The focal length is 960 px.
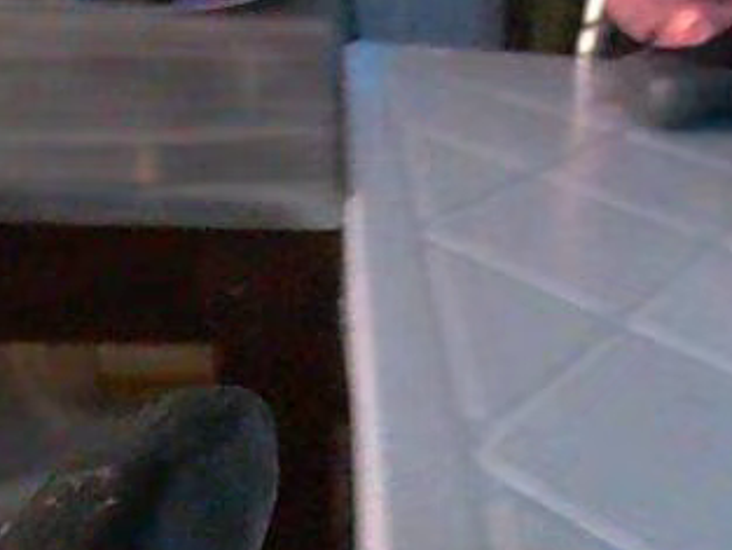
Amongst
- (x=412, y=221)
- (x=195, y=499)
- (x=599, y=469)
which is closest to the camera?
(x=195, y=499)

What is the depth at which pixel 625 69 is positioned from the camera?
2.098ft

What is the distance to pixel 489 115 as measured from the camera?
0.531 meters

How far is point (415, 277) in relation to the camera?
34.5 centimetres

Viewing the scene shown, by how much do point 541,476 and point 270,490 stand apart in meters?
0.149

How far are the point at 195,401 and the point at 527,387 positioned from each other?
0.643 feet

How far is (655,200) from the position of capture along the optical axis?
42.3cm

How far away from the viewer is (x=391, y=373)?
0.936 ft

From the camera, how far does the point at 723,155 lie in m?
0.488

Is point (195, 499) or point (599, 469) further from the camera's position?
point (599, 469)

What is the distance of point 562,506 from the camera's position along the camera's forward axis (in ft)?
0.749

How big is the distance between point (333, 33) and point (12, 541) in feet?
2.122

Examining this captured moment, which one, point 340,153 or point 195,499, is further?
point 340,153

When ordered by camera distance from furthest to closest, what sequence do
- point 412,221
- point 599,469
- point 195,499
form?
point 412,221, point 599,469, point 195,499

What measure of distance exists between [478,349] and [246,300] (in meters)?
0.165

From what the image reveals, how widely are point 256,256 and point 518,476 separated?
0.692 feet

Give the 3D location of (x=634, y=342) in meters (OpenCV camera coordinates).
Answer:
(0.088, 0.022, 0.303)

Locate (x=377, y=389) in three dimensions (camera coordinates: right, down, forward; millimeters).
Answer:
(4, 34, 278)

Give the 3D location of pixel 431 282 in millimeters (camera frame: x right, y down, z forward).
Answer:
(24, 3, 341)

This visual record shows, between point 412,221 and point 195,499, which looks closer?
point 195,499

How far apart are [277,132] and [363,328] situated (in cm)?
20.3

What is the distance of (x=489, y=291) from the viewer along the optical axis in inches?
13.15

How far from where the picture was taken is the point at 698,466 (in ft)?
0.794
